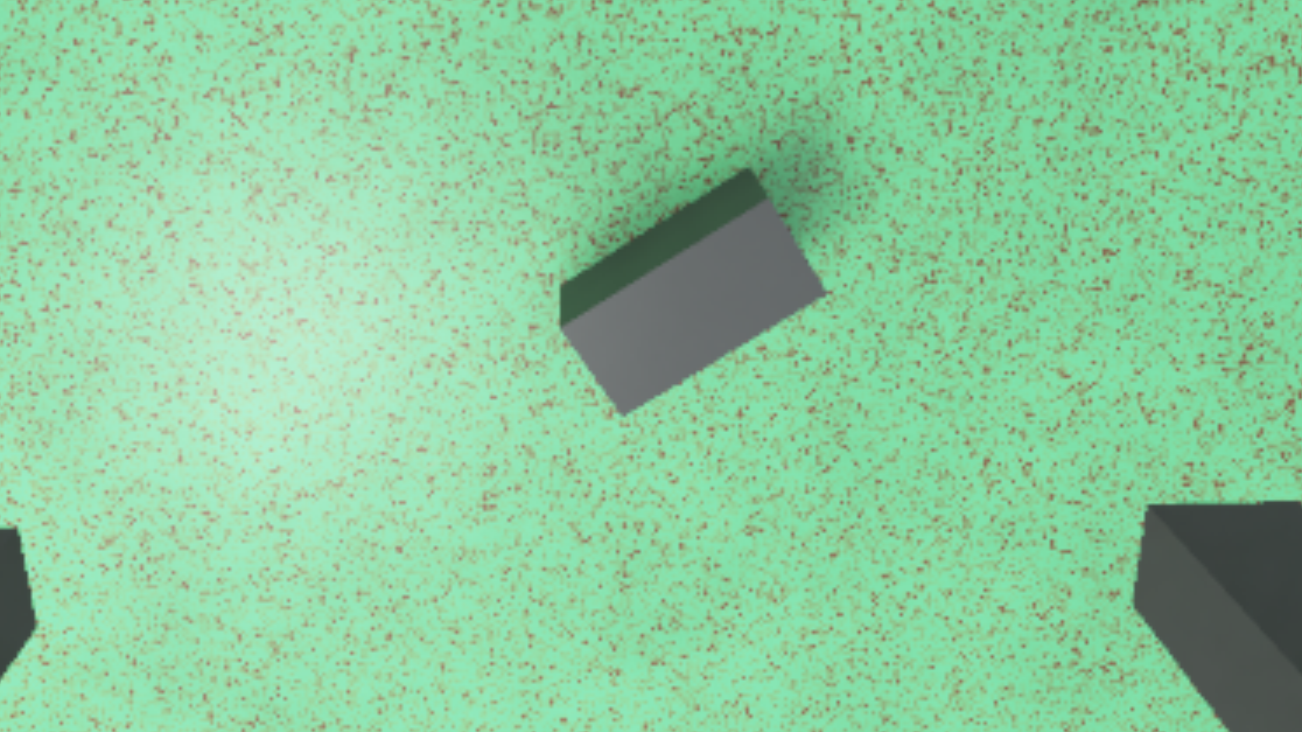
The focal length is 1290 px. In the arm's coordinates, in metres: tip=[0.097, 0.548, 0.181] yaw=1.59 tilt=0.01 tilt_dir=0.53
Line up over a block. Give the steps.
Block: pixel (687, 292)
Going straight down, the gripper lands at: (570, 99)
Gap right in the image ≈ 0.027 m
Gap up in the image ≈ -0.040 m
Image right, in the arm's axes = (cos(yaw), sin(yaw)) = (cos(1.59), sin(1.59)) = (-0.019, 1.000)
Image up, in the arm's axes = (-sin(yaw), cos(yaw)) = (-1.000, -0.019)
Move = gap right * image right + gap up * image up = 0.027 * (-0.019, 1.000) + (-0.040) * (-1.000, -0.019) = (0.039, 0.028) m
New position = tip + move = (0.097, 0.548) + (0.039, 0.028) = (0.136, 0.576) m
Length of the move = sqrt(0.039^2 + 0.028^2) = 0.048 m
Lined up already (within 0.02 m)? 0.048 >= 0.02, so no
